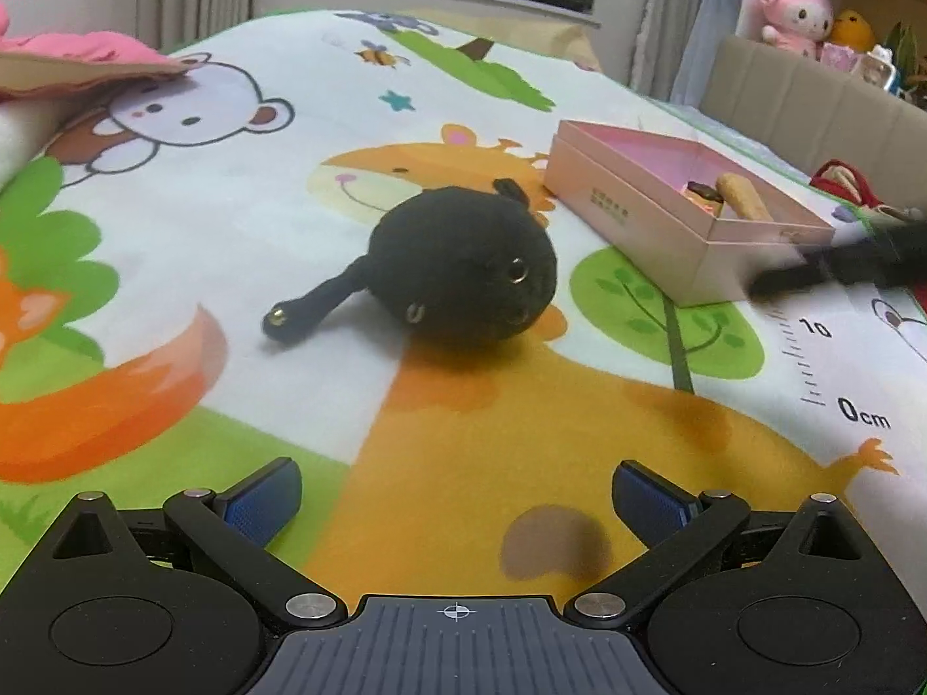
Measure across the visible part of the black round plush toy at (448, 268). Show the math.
Real size ≈ 11.2 cm
Edge pixels: (315, 287), (555, 253)
Apparent size = sqrt((555 - 315)^2 + (287 - 253)^2) = 242 px
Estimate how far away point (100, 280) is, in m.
0.229
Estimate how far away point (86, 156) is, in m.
0.293
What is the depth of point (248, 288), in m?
0.249
